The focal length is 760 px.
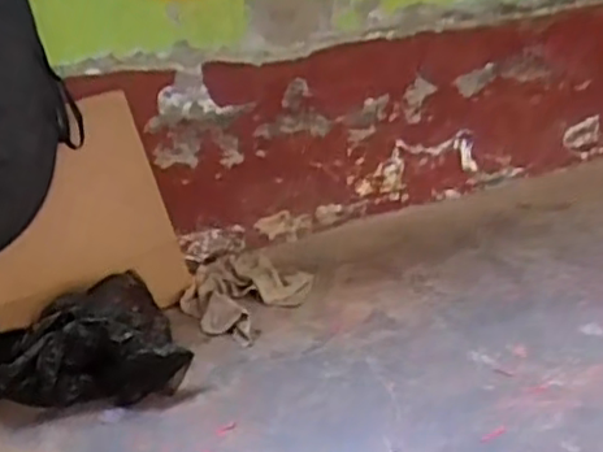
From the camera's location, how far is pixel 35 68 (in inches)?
64.26

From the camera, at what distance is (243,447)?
130.7cm

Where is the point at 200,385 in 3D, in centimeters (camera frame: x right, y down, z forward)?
(-19.8, 31.3, 148.1)

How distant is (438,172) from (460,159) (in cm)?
7.4

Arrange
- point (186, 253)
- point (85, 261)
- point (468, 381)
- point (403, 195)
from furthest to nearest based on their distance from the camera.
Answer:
1. point (403, 195)
2. point (186, 253)
3. point (85, 261)
4. point (468, 381)

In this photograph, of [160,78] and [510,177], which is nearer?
[160,78]

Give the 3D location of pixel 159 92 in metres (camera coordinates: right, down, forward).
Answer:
(-0.337, -0.315, 1.812)

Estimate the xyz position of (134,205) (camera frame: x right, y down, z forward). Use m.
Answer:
(-0.398, -0.048, 1.816)

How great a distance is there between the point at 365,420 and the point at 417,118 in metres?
1.016

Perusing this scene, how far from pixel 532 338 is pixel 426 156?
79.1 centimetres

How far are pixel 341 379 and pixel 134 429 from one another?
0.401m

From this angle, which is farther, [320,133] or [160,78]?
[320,133]

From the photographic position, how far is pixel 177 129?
73.48 inches

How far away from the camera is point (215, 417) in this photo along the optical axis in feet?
4.509

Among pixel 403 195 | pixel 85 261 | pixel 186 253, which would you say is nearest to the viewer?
pixel 85 261

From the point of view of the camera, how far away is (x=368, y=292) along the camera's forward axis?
5.760ft

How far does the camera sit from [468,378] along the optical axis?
1420mm

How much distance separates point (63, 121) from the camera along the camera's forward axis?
1673 millimetres

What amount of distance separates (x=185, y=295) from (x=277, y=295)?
0.756 ft

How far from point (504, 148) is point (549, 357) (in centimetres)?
89.8

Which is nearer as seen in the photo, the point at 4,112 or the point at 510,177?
the point at 4,112

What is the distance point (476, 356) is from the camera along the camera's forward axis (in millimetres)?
1470

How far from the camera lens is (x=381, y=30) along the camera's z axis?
193.1 centimetres
